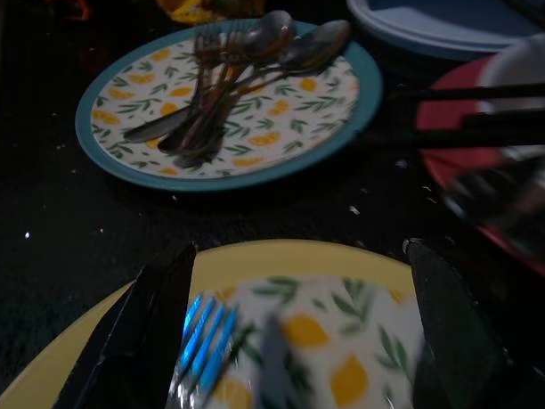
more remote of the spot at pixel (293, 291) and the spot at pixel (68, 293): the spot at pixel (68, 293)
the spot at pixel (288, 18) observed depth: 28 cm
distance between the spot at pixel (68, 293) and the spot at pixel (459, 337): 18 cm
